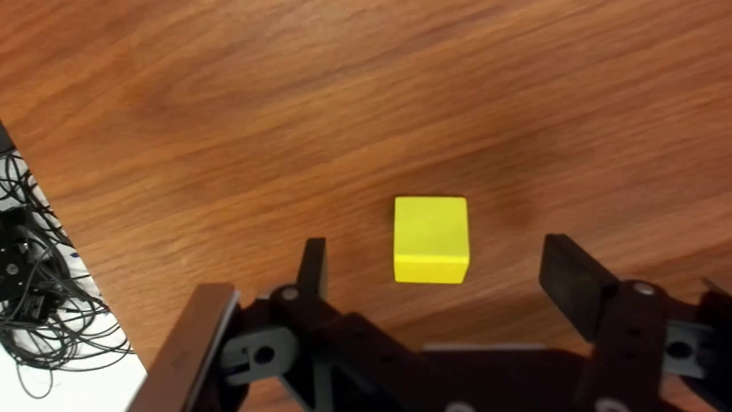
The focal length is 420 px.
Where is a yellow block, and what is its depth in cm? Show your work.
Location: (430, 218)
Opposite edges: (431, 197), (431, 282)
Size in the image = 282 − 197 = 85 px
Actual size ≈ 3.8 cm
Depth = focal length × actual size / size in the image = 420 × 3.8 / 85 = 18.8 cm
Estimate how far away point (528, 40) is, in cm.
16.3
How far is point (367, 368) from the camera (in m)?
0.080
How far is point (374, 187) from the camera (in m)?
0.188
